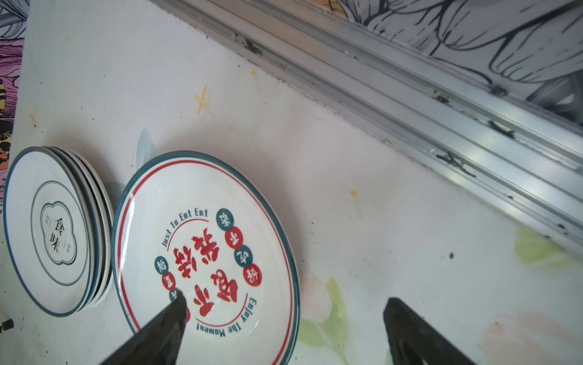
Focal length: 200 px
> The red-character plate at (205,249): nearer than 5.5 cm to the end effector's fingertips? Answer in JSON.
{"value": false}
